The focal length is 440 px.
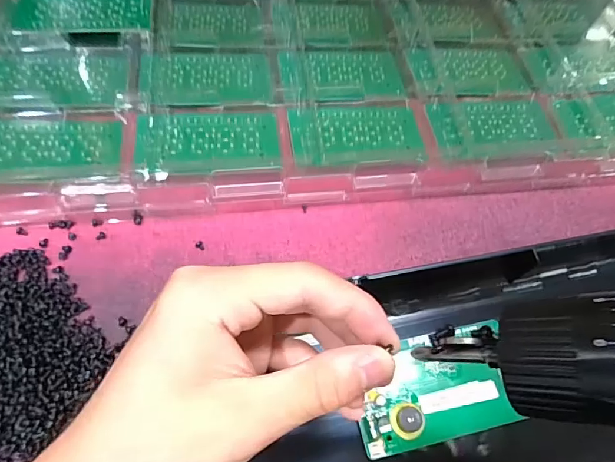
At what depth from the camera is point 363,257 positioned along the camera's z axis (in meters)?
0.313

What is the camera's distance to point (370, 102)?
1.213 ft

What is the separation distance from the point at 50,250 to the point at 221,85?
18.2 cm

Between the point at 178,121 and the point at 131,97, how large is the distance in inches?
1.81

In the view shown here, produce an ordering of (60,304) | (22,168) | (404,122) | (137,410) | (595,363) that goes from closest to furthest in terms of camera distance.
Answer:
(595,363), (137,410), (60,304), (22,168), (404,122)

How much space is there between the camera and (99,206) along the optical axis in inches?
12.00

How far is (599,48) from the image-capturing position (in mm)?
432

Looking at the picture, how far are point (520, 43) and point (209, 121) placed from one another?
1.012 ft

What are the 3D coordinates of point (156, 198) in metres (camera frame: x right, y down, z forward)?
(-0.108, -0.023, 0.313)

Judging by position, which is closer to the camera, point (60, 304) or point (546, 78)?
point (60, 304)

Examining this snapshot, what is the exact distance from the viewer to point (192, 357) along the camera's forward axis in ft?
0.484

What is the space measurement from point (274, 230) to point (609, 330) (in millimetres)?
234

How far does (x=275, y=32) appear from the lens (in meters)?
0.404

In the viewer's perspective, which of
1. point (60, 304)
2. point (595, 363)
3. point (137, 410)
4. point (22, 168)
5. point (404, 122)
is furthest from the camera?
point (404, 122)

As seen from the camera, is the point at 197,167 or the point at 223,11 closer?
the point at 197,167

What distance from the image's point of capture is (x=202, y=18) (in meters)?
0.403

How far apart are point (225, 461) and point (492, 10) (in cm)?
47.6

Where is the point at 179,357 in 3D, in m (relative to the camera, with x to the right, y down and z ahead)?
(-0.043, 0.043, 0.148)

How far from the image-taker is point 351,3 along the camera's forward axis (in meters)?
0.438

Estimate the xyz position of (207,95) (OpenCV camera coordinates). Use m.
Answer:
(-0.082, -0.110, 0.359)

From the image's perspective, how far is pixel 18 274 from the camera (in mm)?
282

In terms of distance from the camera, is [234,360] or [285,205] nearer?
[234,360]

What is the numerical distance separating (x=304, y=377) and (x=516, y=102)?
1.118 feet
